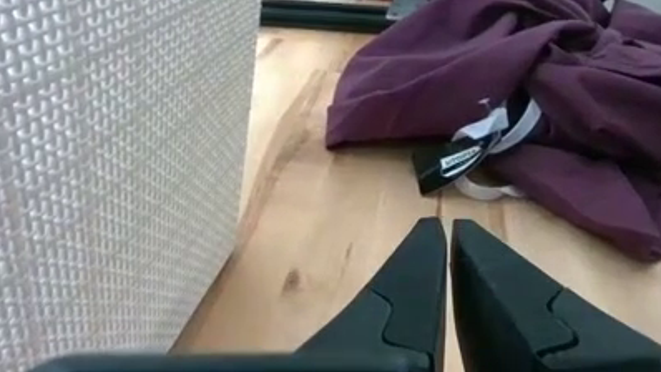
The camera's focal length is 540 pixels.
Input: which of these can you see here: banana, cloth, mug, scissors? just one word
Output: cloth
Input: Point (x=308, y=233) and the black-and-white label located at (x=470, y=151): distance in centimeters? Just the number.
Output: 14.5
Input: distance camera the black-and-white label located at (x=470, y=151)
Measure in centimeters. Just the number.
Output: 42.1
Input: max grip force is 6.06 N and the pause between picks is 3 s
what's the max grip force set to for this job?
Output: the max grip force is 6.06 N.
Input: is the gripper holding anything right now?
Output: no, its fingers look closed with nothing held between them.
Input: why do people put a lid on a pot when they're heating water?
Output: a lid keeps the heat in, so the water boils faster.
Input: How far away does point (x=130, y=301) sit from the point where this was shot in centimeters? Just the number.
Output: 24.3
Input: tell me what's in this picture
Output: a dark gripper points over a wooden surface with a bunched-up purple cloth on the right and a white textured panel on the left.
